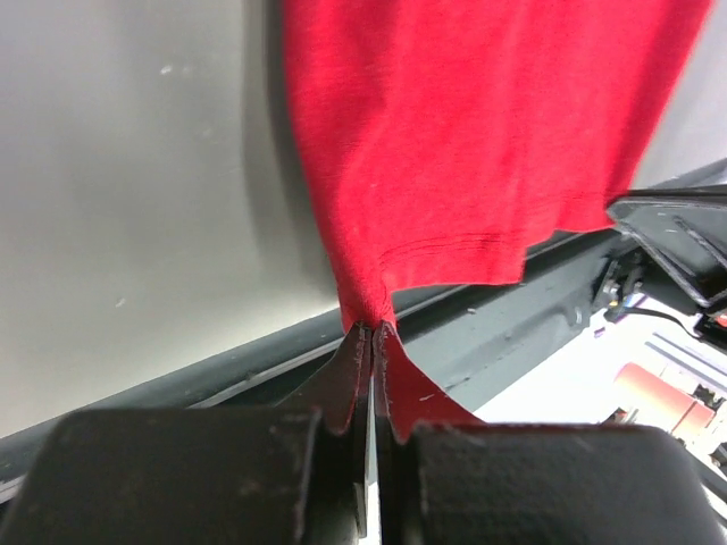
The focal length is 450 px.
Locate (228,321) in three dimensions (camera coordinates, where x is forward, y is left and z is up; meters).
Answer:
(0.148, 0.047, -0.016)

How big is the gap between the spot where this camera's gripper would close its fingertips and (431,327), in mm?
101

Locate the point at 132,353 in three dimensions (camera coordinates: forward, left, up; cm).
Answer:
(13.1, 7.0, -2.4)

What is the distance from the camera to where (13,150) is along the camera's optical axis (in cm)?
8.9

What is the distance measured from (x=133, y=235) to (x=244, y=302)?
45 mm

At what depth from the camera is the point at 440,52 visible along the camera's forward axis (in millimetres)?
143

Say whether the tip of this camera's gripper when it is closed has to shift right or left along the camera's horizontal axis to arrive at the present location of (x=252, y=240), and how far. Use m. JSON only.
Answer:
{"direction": "left", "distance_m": 0.037}

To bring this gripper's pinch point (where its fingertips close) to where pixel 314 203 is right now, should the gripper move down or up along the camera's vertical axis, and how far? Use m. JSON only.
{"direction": "up", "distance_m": 0.041}

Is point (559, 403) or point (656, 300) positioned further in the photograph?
point (559, 403)

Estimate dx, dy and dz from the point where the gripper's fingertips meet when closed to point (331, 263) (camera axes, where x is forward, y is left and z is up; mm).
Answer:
(2, 14, 22)

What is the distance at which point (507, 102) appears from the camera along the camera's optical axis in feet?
0.57

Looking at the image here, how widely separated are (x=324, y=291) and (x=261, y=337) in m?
0.03

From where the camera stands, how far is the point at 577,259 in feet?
1.10

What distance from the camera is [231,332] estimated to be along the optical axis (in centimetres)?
15.2

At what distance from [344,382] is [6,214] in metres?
0.08

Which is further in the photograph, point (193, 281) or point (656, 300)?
point (656, 300)

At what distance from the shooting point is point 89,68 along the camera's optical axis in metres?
0.09

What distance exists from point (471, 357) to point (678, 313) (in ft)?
0.95

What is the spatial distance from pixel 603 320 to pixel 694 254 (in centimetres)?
22.2

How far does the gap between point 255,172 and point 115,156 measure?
0.04m

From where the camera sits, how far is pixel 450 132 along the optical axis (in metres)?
0.16

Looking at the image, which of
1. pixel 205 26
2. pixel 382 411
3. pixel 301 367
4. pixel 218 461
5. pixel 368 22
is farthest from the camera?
pixel 301 367

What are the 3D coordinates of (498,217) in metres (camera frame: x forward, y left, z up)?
(0.200, -0.058, 0.025)

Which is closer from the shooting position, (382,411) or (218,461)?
(218,461)

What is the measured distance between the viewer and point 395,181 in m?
0.16

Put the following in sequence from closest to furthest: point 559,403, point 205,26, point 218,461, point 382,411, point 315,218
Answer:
1. point 218,461
2. point 382,411
3. point 205,26
4. point 315,218
5. point 559,403

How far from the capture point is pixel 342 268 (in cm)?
14.7
